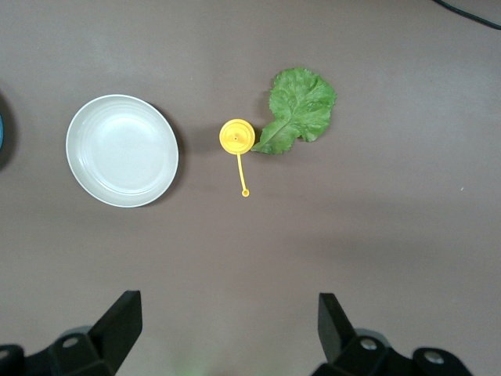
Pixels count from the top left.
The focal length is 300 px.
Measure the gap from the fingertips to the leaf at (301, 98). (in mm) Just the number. 427
